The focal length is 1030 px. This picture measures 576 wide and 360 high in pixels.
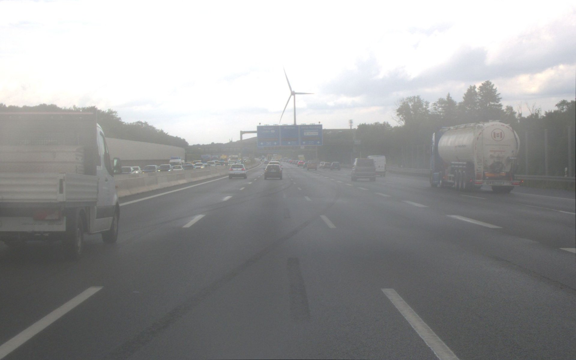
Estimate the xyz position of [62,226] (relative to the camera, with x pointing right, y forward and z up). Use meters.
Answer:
(-3.03, 13.95, -0.67)

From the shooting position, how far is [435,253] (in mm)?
17460

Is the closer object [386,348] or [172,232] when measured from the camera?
[386,348]

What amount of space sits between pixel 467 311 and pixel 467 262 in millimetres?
5650

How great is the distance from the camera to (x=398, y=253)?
17425mm

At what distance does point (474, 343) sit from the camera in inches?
348

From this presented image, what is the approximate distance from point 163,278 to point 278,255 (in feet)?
13.1

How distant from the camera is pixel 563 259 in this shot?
16580mm

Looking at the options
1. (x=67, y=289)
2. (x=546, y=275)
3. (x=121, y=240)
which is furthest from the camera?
(x=121, y=240)

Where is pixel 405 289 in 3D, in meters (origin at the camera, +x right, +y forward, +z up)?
(1.45, 12.49, -1.36)

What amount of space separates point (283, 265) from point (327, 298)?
145 inches

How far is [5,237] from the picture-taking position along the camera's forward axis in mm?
13036

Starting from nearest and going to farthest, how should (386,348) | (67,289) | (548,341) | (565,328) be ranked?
(386,348) → (548,341) → (565,328) → (67,289)

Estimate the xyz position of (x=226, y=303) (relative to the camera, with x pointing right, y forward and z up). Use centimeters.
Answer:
(-66, 1129, -138)

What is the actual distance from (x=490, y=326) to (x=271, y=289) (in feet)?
11.4

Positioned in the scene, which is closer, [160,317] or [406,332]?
[406,332]

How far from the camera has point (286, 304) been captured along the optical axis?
37.3 ft

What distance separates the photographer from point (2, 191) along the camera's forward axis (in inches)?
499

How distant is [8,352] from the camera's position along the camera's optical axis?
833 centimetres

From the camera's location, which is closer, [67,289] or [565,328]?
[565,328]

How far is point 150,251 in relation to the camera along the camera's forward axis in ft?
58.3

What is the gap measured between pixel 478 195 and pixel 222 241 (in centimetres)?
3100

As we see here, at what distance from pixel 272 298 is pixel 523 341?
3.47 m
